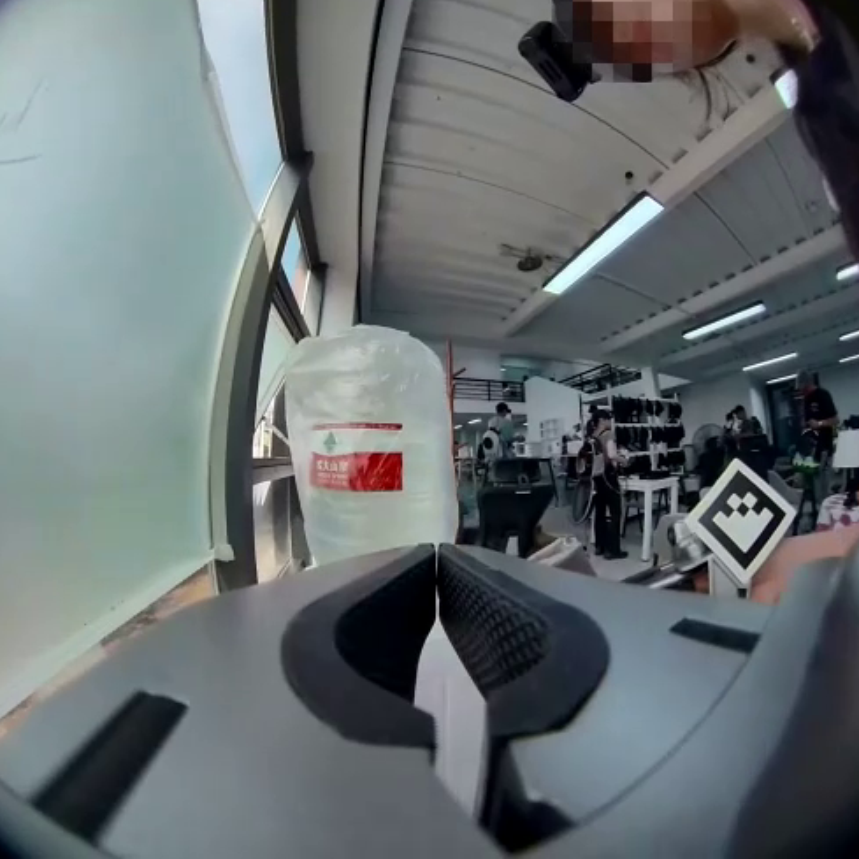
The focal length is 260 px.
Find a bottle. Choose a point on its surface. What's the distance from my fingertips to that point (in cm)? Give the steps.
Where the fingertips would meet: at (451, 534), depth ≈ 11.0 cm
Bottle: at (366, 445), depth ≈ 37.3 cm
Ahead = object depth − fingertip depth = 37.3 − 11.0 = 26.3 cm
Right of the fingertips ≈ -10.4 cm
Down from the fingertips ≈ -0.6 cm
Distance = √(ahead² + right² + down²) = √(26.3² + (-10.4)² + (-0.6)²) = 28.3 cm
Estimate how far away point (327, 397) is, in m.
0.39
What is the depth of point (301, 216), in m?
1.35
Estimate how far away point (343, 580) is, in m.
0.07
